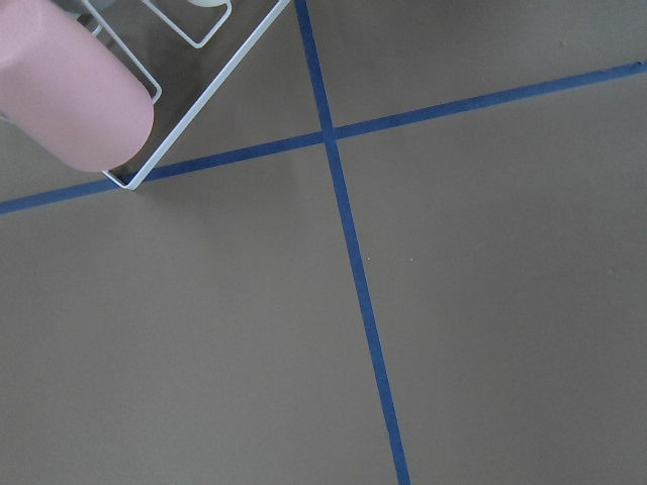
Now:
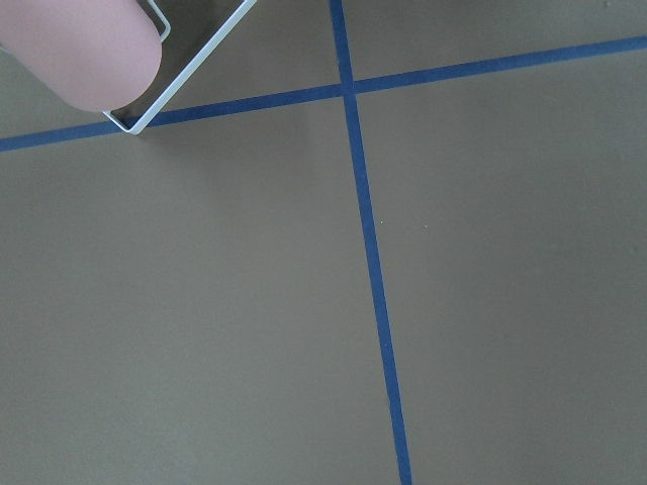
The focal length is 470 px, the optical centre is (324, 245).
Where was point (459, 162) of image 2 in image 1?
[438, 196]
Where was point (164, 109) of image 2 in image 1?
[158, 164]
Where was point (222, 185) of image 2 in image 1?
[216, 232]
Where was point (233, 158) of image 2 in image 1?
[224, 205]
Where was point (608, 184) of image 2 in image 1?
[581, 208]
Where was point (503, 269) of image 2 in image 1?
[489, 296]
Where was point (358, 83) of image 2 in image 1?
[337, 130]
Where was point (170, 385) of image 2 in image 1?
[172, 430]
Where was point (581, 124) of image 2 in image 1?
[550, 155]
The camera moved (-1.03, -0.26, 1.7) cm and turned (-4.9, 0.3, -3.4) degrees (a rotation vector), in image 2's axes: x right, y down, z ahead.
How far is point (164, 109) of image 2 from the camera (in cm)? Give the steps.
In image 1: (158, 164)
Lens distortion: small
Without the rotation = (158, 164) rotated by (4.9, -0.3, 3.4) degrees = (158, 112)
Shift in x = 158 - 164 = -6 px, too small to triangulate
Depth ~ 36.7 cm
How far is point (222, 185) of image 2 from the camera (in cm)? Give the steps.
In image 1: (216, 232)
Lens distortion: small
Without the rotation = (216, 232) rotated by (4.9, -0.3, 3.4) degrees = (215, 185)
Shift in x = 215 - 222 = -7 px, too small to triangulate
Depth ~ 37.2 cm
